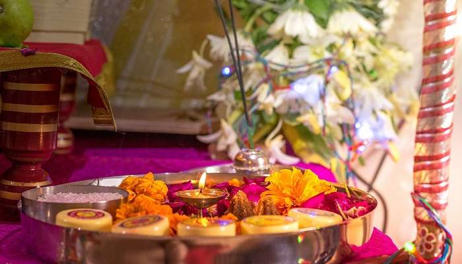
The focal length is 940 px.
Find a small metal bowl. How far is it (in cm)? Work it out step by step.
Location: (57, 207)
Opposite edges: (22, 203), (127, 197)
Size in the image = sqrt((127 - 22)^2 + (203 - 197)^2) = 105 px
Physical size ≈ 7.7 cm
Depth = focal length * physical size / size in the image = 940 * 7.7 / 105 = 68.9 cm
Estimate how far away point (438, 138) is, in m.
0.629
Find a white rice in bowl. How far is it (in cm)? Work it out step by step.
Location: (79, 197)
Opposite edges: (37, 198), (123, 196)
Size in the image = sqrt((123 - 37)^2 + (198 - 196)^2) = 86 px
Physical size ≈ 6.5 cm
Depth = focal length * physical size / size in the image = 940 * 6.5 / 86 = 71.0 cm
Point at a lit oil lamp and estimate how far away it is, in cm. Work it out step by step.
Location: (201, 196)
Opposite edges: (175, 195), (226, 194)
Size in the image = sqrt((226 - 175)^2 + (195 - 194)^2) = 51 px
Physical size ≈ 4.1 cm
Depth = focal length * physical size / size in the image = 940 * 4.1 / 51 = 75.6 cm
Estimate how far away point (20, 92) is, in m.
0.822
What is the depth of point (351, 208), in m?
0.719
